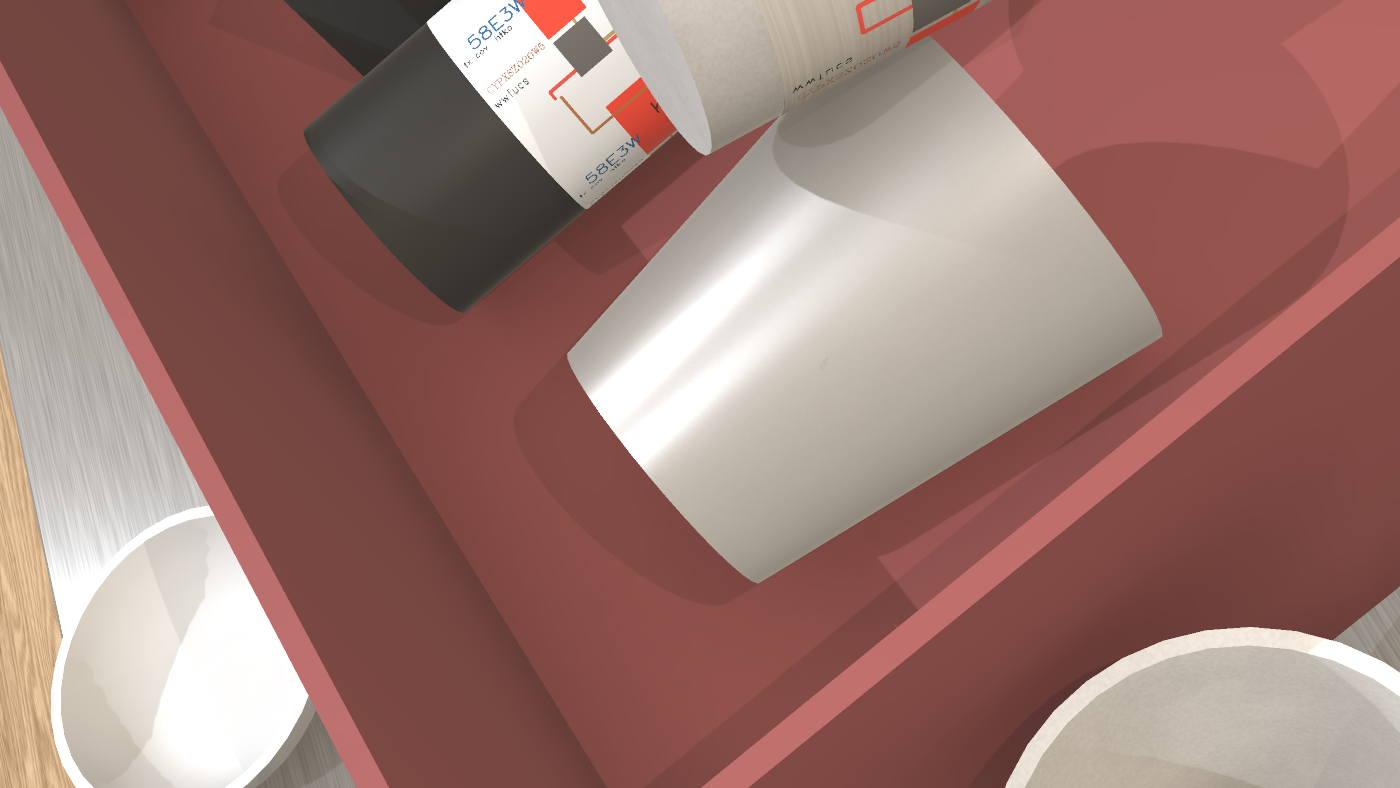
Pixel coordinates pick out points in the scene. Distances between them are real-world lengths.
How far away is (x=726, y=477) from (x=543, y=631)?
0.100 m

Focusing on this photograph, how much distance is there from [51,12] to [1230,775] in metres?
0.355

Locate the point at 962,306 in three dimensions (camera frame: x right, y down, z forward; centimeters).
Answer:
(4.9, -1.6, 37.7)

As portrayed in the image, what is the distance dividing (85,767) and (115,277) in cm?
14.3

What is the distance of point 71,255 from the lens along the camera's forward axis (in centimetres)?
59.2

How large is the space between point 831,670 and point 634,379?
8.7 centimetres

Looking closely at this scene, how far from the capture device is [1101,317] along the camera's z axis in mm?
384

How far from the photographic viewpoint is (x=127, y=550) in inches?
19.89

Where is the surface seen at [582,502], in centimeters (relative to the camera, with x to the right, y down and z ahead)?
(-2.8, 2.6, 48.0)

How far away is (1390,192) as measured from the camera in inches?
16.77

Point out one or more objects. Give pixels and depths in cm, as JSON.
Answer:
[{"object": "bowl", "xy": [174, 670], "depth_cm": 50.9}]

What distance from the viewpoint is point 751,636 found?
44.7cm

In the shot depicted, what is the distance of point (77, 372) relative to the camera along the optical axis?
57.1 centimetres

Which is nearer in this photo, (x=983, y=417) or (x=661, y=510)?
(x=983, y=417)

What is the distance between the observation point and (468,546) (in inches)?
19.22

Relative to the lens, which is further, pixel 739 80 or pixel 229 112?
pixel 229 112

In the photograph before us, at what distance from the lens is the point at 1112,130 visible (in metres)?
0.460
